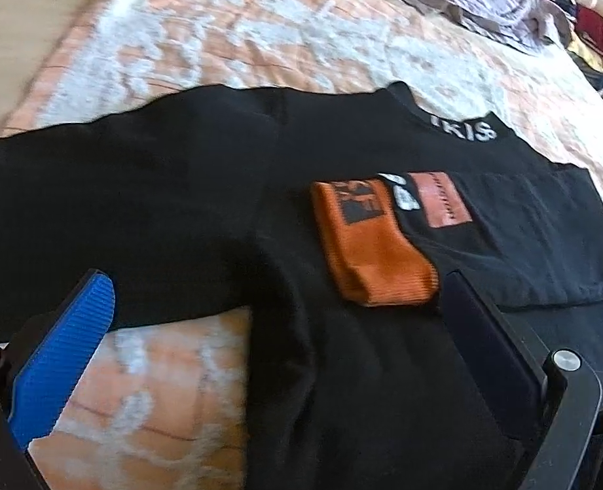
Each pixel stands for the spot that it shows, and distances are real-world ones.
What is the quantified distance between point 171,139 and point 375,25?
1.231ft

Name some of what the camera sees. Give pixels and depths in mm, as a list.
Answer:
- black sweatshirt (158,199): 205 mm
- orange-and-white blanket (249,23): 373 mm

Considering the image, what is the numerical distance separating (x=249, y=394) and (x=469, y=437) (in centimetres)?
10.8

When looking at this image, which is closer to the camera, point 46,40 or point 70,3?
point 46,40

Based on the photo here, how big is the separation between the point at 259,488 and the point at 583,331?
0.27 m

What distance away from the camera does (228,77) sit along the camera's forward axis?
0.30 meters

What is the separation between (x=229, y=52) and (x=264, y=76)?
43 mm

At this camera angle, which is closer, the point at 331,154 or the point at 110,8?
the point at 331,154

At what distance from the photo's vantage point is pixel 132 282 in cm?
18.0

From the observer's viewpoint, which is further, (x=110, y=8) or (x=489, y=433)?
(x=110, y=8)

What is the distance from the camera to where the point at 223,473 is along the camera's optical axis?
15.3 centimetres

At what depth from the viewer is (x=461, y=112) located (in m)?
0.40

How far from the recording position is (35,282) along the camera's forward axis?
6.31 inches

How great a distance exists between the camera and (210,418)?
16.6cm

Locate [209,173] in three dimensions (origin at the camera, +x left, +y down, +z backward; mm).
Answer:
(52, -40, -224)

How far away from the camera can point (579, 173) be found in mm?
377

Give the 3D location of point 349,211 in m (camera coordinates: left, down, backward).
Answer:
(-0.029, -0.020, -0.241)

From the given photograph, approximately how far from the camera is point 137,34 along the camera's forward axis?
30.2 centimetres
